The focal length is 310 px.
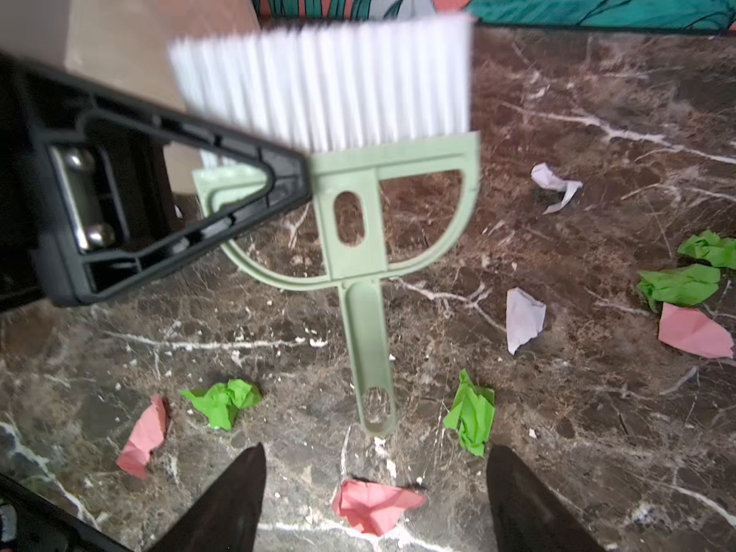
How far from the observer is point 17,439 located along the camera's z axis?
39.0 centimetres

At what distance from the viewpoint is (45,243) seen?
0.315 feet

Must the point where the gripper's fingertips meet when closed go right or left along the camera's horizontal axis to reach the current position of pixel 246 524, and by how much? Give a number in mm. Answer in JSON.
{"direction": "left", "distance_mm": 33}

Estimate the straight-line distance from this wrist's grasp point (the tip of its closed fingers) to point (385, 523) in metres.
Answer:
0.255

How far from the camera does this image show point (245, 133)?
4.24 inches

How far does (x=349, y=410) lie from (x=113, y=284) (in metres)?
0.262

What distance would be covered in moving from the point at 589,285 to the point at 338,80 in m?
0.321

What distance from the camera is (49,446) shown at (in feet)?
1.242

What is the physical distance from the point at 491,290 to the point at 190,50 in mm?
309

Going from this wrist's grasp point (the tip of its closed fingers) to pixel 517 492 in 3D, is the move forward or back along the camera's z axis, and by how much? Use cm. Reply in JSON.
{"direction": "back", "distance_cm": 2.0}

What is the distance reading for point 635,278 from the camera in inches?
12.14

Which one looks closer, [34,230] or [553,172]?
[34,230]

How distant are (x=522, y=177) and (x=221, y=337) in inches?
15.87

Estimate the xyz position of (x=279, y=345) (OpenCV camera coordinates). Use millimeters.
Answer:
(-103, 76, 361)

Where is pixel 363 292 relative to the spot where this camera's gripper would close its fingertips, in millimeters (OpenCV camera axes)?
(-3, -47, 40)

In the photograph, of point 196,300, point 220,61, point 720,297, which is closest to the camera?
point 220,61

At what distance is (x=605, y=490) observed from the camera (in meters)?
0.261

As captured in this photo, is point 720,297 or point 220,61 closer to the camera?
point 220,61

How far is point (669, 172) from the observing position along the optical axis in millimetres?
334

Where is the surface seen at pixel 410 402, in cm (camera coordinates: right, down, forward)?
(4.4, 12.2, 31.5)

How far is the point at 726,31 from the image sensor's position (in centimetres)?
38.1

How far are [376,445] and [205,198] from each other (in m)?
0.277

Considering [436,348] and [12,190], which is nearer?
[12,190]

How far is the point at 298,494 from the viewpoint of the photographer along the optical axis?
1.012ft

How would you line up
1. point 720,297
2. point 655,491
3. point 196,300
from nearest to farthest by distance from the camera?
point 655,491
point 720,297
point 196,300

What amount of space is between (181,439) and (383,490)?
235mm

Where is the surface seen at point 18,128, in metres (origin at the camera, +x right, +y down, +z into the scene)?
(-0.095, -0.038, 0.088)
